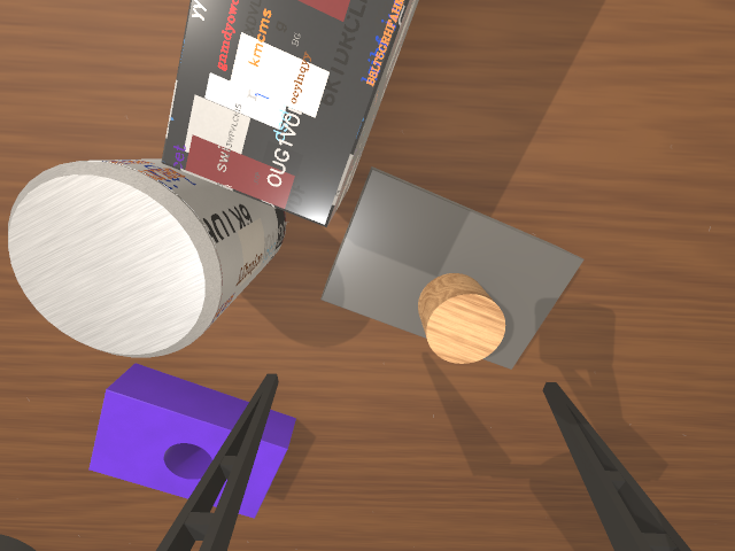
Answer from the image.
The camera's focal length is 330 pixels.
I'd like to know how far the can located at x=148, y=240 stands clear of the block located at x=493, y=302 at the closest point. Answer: approximately 36mm
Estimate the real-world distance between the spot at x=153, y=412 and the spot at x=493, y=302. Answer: approximately 240mm
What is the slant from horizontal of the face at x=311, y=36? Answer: approximately 0 degrees
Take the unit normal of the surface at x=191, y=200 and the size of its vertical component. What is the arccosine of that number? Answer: approximately 89 degrees
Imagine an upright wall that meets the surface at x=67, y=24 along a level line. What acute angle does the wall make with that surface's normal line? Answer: approximately 0 degrees
